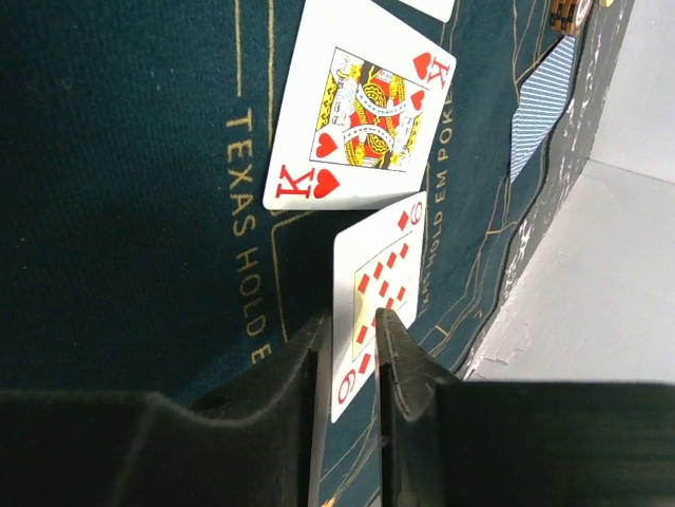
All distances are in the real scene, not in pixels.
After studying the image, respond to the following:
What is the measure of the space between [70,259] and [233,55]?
0.055 metres

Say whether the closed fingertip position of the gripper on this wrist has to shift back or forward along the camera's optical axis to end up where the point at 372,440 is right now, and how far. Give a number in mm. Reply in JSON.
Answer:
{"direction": "forward", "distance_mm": 160}

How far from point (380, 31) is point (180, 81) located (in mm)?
70

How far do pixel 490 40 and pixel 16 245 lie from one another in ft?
0.658

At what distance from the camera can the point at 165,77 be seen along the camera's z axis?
9.4 cm

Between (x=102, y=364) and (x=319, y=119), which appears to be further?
(x=319, y=119)

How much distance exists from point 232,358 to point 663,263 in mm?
635

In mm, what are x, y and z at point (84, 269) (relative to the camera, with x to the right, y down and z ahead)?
(-51, 3, 97)

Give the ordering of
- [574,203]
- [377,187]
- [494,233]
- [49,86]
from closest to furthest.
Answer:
[49,86]
[377,187]
[494,233]
[574,203]

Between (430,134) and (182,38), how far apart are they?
4.62 inches

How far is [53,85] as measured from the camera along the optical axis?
0.262ft

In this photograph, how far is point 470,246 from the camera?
292 millimetres

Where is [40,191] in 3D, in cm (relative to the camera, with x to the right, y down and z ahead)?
(-5.2, -1.1, 8.5)

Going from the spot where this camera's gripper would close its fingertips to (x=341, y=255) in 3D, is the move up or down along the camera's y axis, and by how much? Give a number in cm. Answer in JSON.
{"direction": "up", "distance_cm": 1.9}

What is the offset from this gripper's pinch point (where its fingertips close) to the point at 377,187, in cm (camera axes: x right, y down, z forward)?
(1.0, -4.4, 2.3)

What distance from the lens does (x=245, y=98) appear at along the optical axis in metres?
0.112

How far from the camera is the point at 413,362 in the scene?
9.1 cm

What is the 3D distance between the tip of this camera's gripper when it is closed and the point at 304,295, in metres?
0.022

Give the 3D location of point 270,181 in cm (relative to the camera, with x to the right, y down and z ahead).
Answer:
(-1.8, -2.0, 12.8)

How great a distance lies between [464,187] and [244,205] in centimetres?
14.9

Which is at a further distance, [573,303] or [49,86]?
[573,303]

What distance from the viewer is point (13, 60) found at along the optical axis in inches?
2.93

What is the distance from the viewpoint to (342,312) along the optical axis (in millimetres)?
155

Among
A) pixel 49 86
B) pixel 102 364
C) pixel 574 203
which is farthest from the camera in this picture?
pixel 574 203

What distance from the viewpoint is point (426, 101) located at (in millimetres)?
176

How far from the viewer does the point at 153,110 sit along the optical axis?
95 mm

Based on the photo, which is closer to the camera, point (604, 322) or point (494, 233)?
point (494, 233)
